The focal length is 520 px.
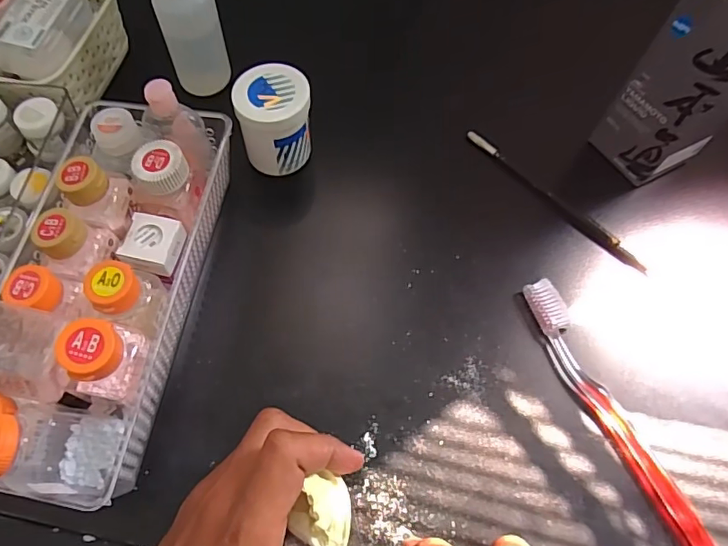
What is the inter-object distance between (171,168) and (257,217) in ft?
0.413

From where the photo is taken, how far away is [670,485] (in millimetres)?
316

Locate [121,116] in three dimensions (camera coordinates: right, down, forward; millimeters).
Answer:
(-169, -108, 343)

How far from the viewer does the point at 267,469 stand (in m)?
0.236

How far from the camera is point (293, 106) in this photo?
366mm

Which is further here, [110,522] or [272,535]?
[110,522]

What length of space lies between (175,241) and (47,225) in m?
0.078

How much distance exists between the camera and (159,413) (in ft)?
1.082

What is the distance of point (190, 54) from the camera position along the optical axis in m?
0.417

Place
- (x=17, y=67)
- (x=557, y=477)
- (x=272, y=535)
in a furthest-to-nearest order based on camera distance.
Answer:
(x=17, y=67)
(x=557, y=477)
(x=272, y=535)

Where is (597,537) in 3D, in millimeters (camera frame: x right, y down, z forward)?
(132, 152, 312)

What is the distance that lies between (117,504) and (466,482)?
0.702 feet

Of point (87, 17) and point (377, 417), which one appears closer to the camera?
point (377, 417)

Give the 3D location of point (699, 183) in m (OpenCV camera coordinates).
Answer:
(0.264, -0.070, 0.453)

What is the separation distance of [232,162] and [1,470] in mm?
261

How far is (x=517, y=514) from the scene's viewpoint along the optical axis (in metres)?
0.315

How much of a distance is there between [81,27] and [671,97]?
0.439 m

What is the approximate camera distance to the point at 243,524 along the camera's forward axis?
0.750ft

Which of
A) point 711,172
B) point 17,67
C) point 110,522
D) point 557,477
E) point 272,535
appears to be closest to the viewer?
point 272,535

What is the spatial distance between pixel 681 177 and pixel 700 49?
14.9cm

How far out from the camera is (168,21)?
0.391 m

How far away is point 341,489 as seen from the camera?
0.864ft

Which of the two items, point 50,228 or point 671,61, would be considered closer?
point 50,228
